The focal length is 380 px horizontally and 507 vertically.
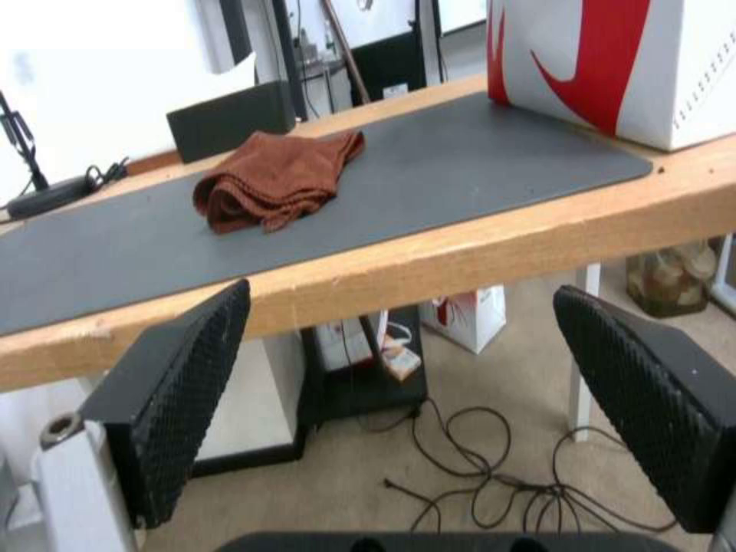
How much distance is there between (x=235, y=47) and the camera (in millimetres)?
1029

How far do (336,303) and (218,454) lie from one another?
119.7 centimetres

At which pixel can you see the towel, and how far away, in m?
(276,180), 0.372 m

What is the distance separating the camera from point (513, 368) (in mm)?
1312

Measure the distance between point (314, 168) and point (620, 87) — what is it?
0.278 metres

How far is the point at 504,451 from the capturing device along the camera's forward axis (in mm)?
1097

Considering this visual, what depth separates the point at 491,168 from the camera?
34.3cm

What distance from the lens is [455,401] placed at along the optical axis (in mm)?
1273

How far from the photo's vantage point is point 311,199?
35.3 cm

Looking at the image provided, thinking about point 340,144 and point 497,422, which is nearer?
point 340,144

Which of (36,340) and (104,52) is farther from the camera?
(104,52)

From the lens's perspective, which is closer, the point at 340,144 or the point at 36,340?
the point at 36,340

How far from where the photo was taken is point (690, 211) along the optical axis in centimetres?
24.5

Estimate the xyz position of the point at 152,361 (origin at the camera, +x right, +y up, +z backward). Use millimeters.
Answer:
(-47, -14, -82)

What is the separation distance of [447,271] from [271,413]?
1.064 metres

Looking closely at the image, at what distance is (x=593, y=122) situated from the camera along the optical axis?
34.9 centimetres

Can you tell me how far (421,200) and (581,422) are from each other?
1011 mm

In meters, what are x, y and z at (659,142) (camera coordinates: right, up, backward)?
(0.227, 0.078, -0.289)
